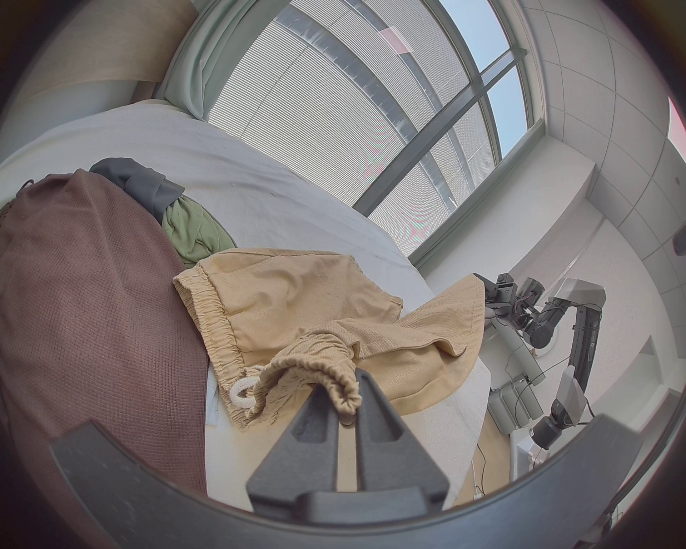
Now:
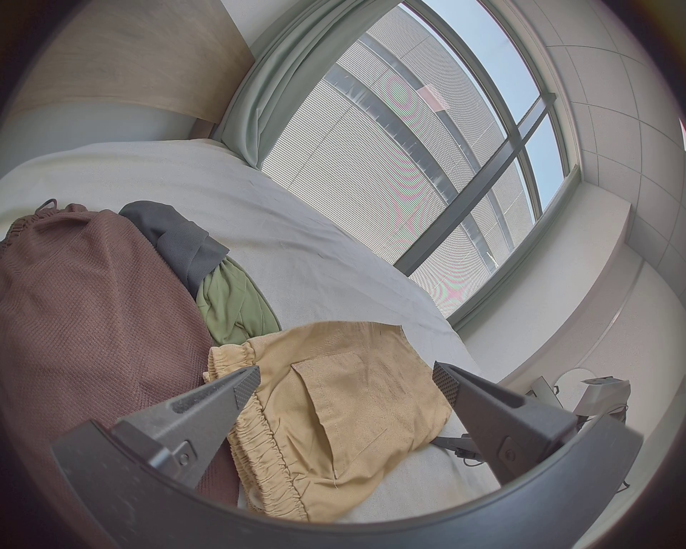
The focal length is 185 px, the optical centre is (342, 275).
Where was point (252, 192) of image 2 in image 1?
[200, 142]
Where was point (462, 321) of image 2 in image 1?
[423, 258]
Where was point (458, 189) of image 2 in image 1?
[418, 129]
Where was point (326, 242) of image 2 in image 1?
[279, 183]
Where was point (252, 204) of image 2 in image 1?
[202, 153]
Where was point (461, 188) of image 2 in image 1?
[420, 128]
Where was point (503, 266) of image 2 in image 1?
[462, 206]
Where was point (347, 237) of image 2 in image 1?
[301, 180]
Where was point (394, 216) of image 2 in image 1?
[350, 157]
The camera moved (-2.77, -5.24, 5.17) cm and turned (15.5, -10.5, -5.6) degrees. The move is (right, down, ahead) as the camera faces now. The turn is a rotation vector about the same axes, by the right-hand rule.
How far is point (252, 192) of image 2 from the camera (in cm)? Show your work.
Match in image 1: (200, 142)
Lens distortion: too large to triangulate
Depth ≈ 54.5 cm
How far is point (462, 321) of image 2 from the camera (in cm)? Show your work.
Match in image 1: (423, 258)
Lens distortion: too large to triangulate
Depth ≈ 184.3 cm
